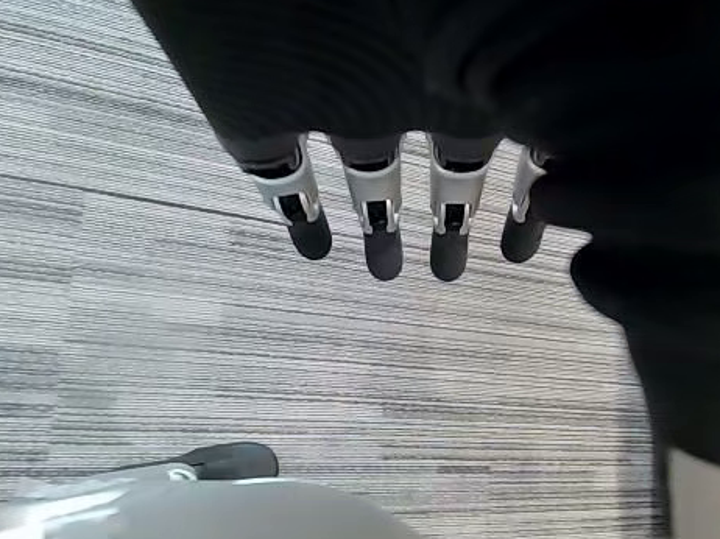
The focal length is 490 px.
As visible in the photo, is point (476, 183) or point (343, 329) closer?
point (476, 183)

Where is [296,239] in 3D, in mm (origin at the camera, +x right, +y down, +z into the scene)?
(-21, -10, 173)

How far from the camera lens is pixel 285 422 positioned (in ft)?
1.791

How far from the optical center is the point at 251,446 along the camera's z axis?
53.4cm

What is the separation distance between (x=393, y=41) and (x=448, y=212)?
0.319 ft

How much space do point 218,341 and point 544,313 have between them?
438 mm

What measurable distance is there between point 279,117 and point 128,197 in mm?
531

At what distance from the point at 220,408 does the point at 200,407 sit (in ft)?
0.066

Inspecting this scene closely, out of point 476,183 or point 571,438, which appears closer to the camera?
point 476,183

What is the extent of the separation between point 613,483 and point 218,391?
1.873ft

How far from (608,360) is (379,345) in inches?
14.82

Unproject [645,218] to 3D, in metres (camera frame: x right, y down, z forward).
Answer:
(0.035, -0.006, 0.058)

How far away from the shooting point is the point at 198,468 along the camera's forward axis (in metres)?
0.513

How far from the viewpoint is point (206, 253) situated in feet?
1.856

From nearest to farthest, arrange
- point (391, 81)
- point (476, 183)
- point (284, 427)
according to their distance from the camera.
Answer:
1. point (391, 81)
2. point (476, 183)
3. point (284, 427)

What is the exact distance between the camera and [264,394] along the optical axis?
547 millimetres

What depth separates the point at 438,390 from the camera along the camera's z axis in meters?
0.602

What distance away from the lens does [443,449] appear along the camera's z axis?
1.925 feet

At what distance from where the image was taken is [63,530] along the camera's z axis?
0.150 meters

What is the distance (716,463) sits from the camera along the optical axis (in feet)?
0.223

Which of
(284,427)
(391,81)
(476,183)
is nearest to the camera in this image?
(391,81)

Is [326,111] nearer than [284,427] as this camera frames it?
Yes

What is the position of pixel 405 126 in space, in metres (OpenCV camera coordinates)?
(0.008, -0.024, 0.085)
